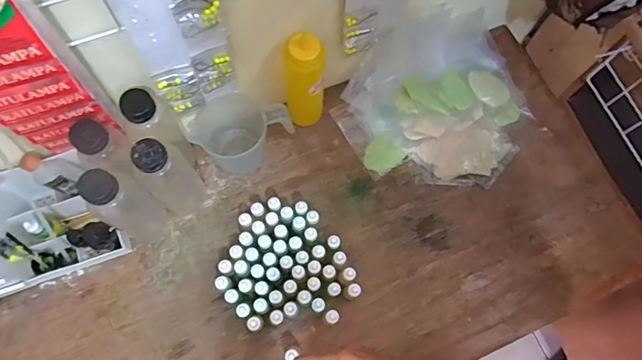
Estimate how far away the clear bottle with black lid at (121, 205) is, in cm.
59.1
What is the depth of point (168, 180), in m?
0.586
